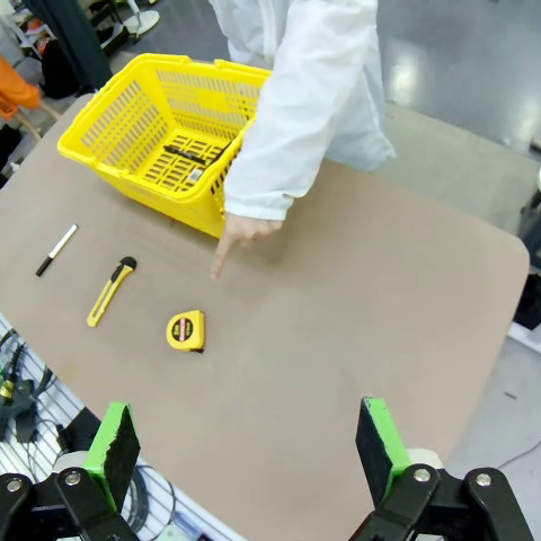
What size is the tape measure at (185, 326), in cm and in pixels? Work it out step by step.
Actual size ≈ 6.0 cm
Edge pixels: (185, 312), (185, 351)
Size in pixels = 351 - 312 = 39 px
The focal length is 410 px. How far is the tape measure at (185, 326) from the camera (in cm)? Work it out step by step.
Depth = focal length × actual size / size in pixels = 410 × 6.0 / 39 = 63.1 cm
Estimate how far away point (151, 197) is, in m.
0.64
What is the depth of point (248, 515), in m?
0.51
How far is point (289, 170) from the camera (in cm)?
49.0
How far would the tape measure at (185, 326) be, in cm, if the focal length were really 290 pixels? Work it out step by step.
Depth = focal length × actual size / size in pixels = 290 × 6.0 / 39 = 44.6 cm
